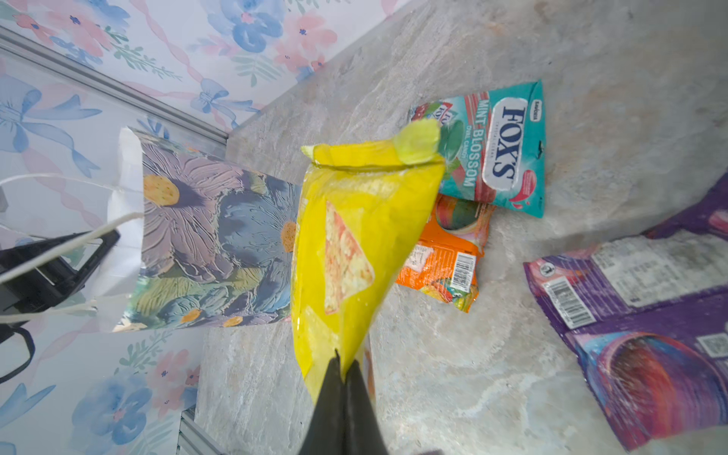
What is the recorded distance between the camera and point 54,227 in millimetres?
524

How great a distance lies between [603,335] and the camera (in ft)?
0.613

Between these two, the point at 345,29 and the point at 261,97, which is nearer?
the point at 345,29

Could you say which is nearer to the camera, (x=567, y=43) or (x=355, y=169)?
(x=355, y=169)

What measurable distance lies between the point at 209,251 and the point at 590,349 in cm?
31.9

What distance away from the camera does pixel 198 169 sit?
0.823 ft

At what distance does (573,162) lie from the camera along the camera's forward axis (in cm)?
23.9

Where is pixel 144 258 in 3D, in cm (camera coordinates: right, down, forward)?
(-15.2, 2.1, 19.4)

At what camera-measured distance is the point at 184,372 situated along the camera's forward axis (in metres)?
0.676

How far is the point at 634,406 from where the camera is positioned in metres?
0.177

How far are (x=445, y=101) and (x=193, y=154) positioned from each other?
0.937 ft

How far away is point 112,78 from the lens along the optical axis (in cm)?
60.2

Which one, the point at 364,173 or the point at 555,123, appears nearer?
the point at 364,173

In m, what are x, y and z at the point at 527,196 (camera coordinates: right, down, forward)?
(0.172, -0.028, 0.239)

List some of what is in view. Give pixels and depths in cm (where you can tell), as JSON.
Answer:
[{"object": "teal packet", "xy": [501, 150], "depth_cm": 25.1}, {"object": "yellow packet", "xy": [355, 236]}]

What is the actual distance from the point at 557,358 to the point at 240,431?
1.763ft

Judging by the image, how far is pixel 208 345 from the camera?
629 millimetres

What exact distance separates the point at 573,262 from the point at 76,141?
0.884 m
